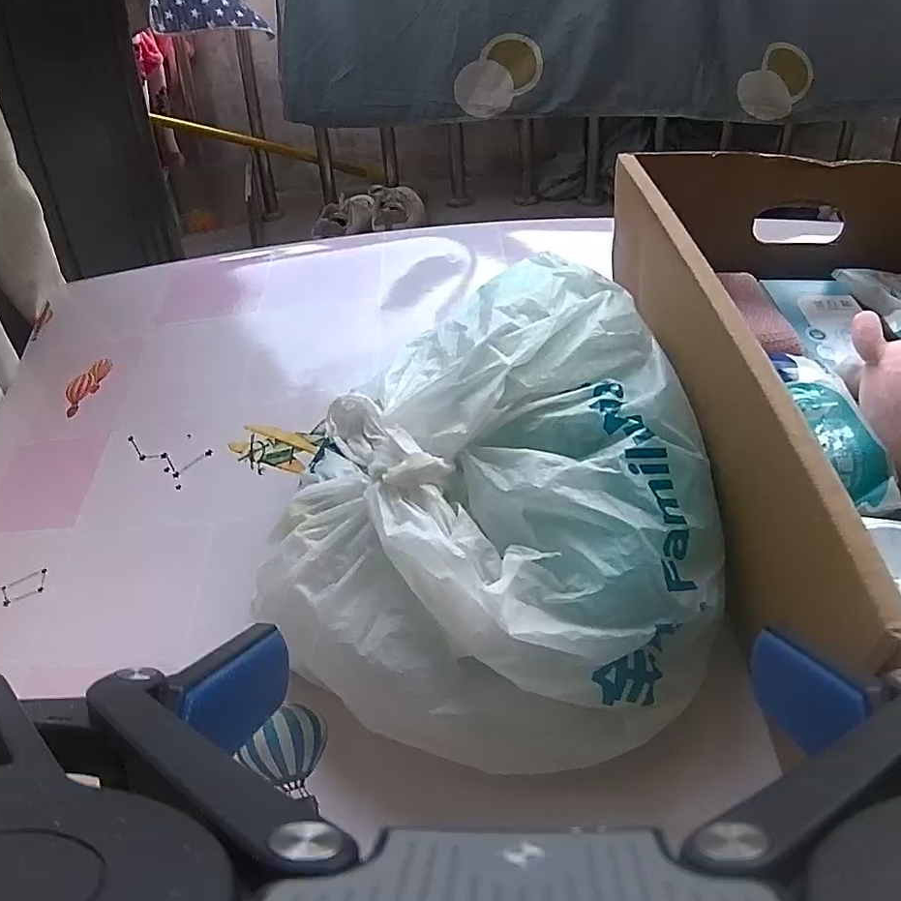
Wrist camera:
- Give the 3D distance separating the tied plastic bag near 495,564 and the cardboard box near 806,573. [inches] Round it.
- 4 inches.
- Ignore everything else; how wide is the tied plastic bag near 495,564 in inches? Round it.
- 7 inches.
